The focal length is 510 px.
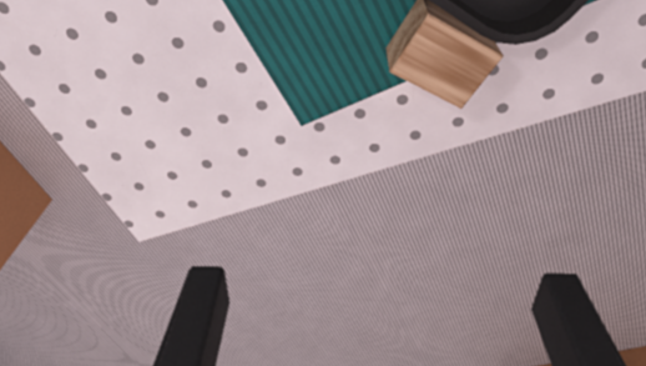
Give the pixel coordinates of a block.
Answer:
(440, 54)

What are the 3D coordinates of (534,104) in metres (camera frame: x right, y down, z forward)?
(0.168, -0.063, 0.404)

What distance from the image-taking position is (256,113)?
1.378ft

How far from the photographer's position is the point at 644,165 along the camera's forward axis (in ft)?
4.204

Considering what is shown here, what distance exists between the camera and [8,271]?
1.628 m

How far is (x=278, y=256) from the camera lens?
1535mm

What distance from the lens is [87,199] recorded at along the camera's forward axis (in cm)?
142.8

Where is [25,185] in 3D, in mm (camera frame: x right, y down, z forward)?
(-784, 5, 1355)

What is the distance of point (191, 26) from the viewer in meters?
0.376

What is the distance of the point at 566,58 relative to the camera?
379 mm

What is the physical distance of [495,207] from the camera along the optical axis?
1386 millimetres
